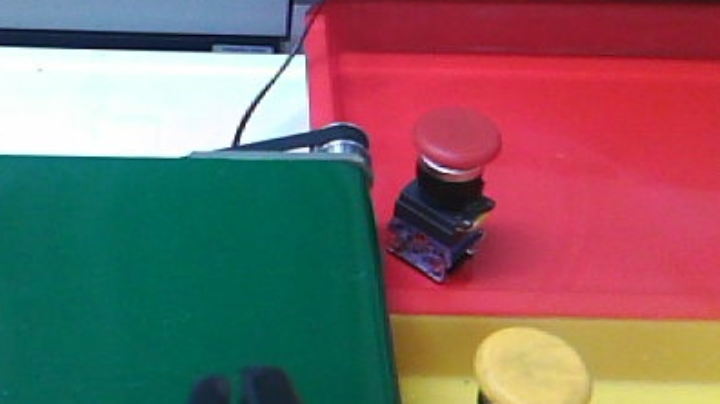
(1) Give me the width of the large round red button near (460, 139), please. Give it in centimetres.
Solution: 3.6 cm
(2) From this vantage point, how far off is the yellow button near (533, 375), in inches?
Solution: 11.6 in
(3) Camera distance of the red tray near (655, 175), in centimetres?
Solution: 48.4 cm
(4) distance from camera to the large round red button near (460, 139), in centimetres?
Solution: 38.3 cm
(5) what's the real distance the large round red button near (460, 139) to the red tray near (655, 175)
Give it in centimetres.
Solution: 16.5 cm
